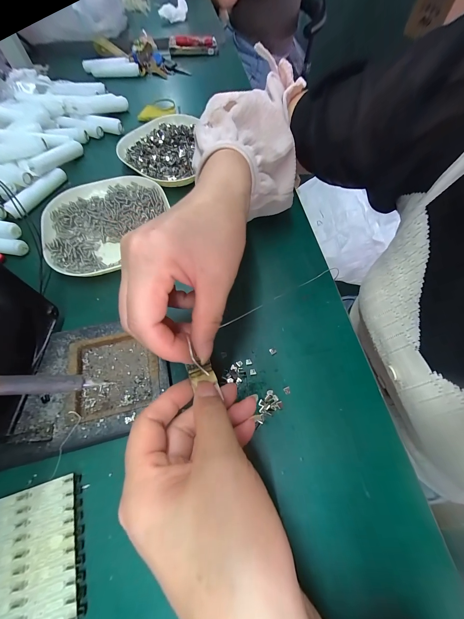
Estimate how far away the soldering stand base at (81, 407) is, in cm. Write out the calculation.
Edge pixels: (0, 470), (166, 364)
True span ≈ 17.0 cm
Span in pixels = √((166 − 0)² + (470 − 364)²) = 197 px
Focal length ≈ 240 px
Distance from the camera = focal length × true span ÷ span in pixels = 240 × 17.0 ÷ 197 = 20.7 cm
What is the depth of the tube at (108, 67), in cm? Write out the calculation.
Edge pixels: (83, 69), (138, 67)
True span ≈ 10.8 cm
Span in pixels = √((138 − 83)² + (69 − 67)²) = 55 px
Distance from the camera = focal length × true span ÷ span in pixels = 240 × 10.8 ÷ 55 = 47.1 cm
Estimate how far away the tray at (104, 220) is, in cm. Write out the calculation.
Edge pixels: (44, 208), (168, 208)
True span ≈ 14.7 cm
Span in pixels = 168 − 44 = 124 px
Distance from the camera = focal length × true span ÷ span in pixels = 240 × 14.7 ÷ 124 = 28.5 cm
